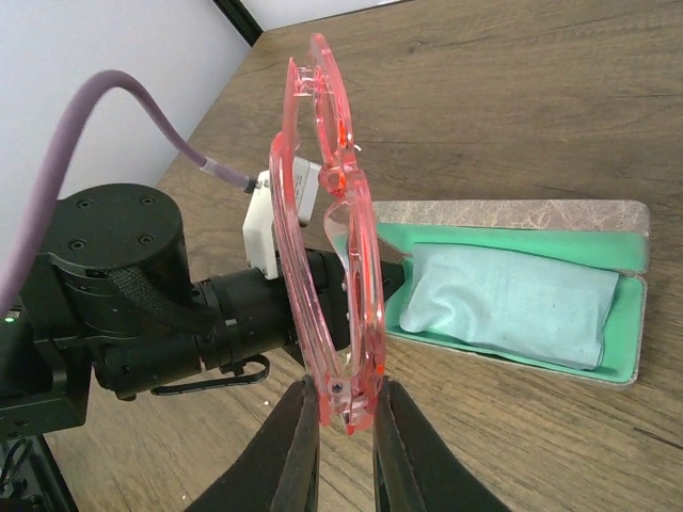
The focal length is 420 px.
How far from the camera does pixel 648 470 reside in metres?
0.209

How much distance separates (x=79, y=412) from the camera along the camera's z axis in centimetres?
22.2

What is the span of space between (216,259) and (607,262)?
15.60 inches

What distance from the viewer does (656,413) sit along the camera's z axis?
21.8 cm

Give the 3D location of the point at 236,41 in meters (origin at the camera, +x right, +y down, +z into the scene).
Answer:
(-0.200, -0.417, 0.802)

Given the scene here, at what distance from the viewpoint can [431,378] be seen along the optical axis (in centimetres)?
29.1

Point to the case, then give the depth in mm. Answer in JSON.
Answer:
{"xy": [632, 309], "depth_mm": 234}

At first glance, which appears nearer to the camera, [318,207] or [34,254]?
[34,254]

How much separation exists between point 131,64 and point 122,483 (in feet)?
2.031

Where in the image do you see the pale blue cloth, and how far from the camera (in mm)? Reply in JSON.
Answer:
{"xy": [512, 304], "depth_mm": 273}

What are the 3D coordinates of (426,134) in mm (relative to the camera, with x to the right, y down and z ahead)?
(85, -119, 408)

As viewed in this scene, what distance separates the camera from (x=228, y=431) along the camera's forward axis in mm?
364

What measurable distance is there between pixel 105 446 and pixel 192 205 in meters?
0.316

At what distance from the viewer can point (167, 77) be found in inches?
28.49

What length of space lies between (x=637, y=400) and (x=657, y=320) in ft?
0.158

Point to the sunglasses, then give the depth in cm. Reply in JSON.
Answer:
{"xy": [358, 288], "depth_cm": 12.4}

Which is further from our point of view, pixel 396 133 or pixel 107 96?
pixel 107 96

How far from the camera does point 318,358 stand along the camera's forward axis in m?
0.102

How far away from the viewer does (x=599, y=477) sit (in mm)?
218

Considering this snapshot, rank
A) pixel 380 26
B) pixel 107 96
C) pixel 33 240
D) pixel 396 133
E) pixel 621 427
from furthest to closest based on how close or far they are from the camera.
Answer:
pixel 107 96
pixel 380 26
pixel 396 133
pixel 621 427
pixel 33 240
